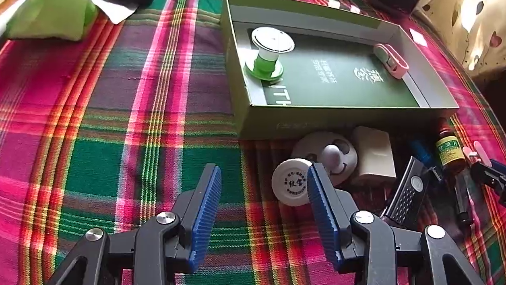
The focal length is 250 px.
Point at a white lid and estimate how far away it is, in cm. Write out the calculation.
Location: (290, 174)
Endpoints: (289, 205), (292, 158)
Size in the image = √((292 - 289)² + (205 - 158)²) = 47 px
Actual size ≈ 2.6 cm
Depth = focal length · actual size / size in the image = 250 · 2.6 / 47 = 13.8 cm
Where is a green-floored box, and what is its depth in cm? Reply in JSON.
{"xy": [333, 85], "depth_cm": 22.4}
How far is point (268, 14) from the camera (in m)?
0.26
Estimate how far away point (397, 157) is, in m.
0.19
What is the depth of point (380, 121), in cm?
18.5
